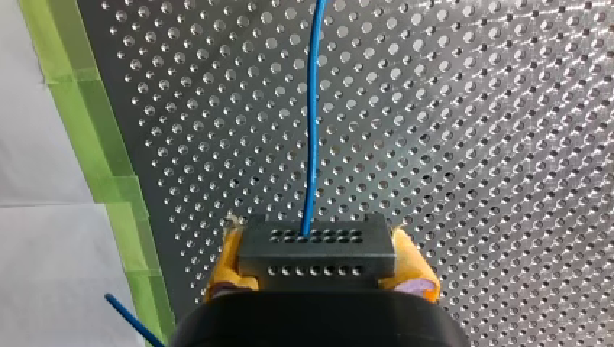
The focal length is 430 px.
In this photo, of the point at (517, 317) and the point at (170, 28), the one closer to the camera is the point at (170, 28).
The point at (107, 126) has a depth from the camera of 0.40 m.
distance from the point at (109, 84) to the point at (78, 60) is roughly 0.03 m
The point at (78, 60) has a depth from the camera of 0.38 m.
